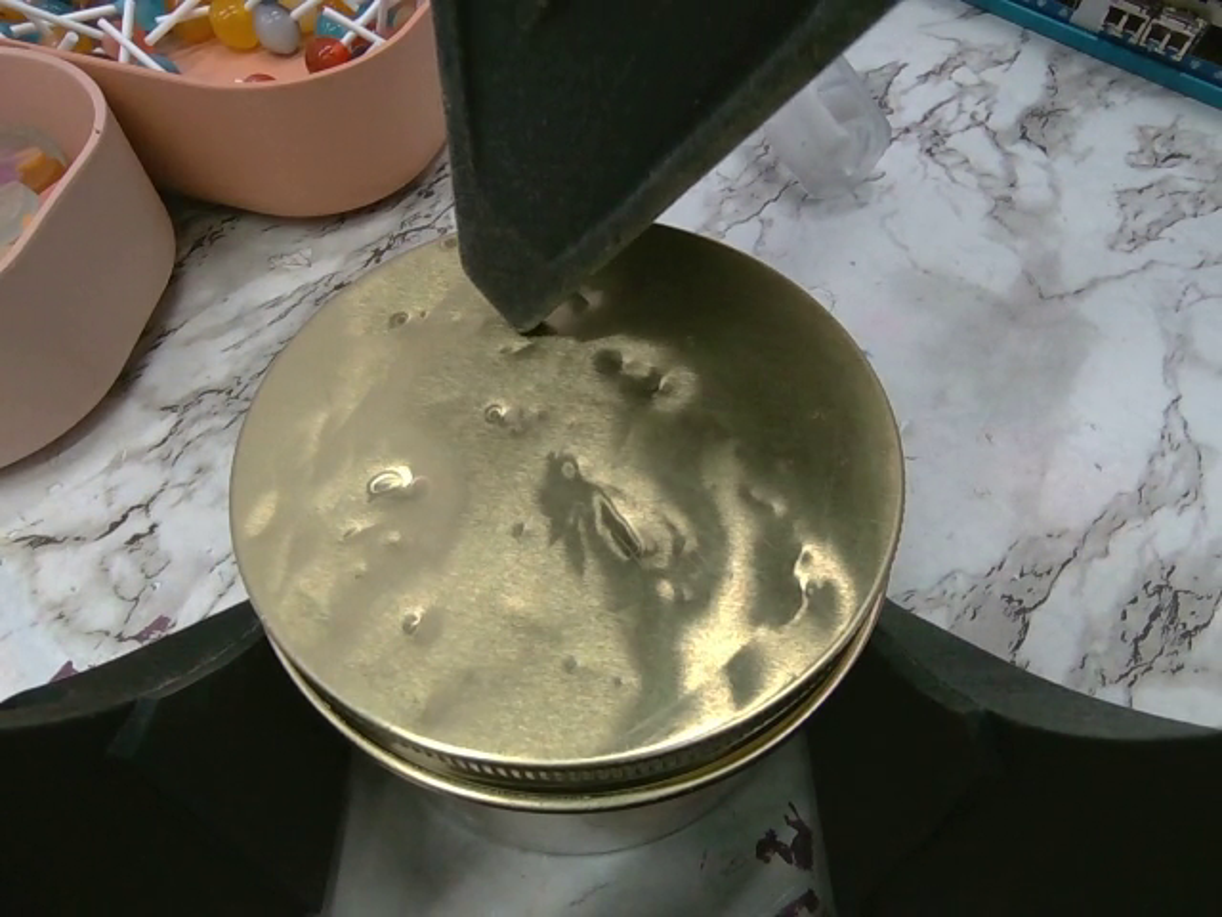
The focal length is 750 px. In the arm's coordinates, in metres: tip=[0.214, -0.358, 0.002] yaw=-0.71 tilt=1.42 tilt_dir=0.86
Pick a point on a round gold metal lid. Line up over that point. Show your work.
Round gold metal lid: pixel (569, 554)
Spot straight below the gripper: (583, 562)
Error right in the picture ≈ 0.001 m
Error up in the picture ≈ -0.026 m
Picture right, in the arm's axes = (cos(yaw), sin(yaw)) = (cos(-0.71), sin(-0.71)) = (0.758, -0.652)
Picture up, in the arm's axes = (-sin(yaw), cos(yaw)) = (0.652, 0.758)
Move = error right × picture right + error up × picture up = 0.001 × (0.758, -0.652) + (-0.026) × (0.652, 0.758) = (-0.016, -0.020) m
Target = tip + move = (0.214, -0.358) + (-0.016, -0.020) = (0.198, -0.378) m
Length of the move = √((-0.016)² + (-0.020)²) = 0.026 m
Lined up before moving (within 0.02 m)? 0.026 ≥ 0.02, so no
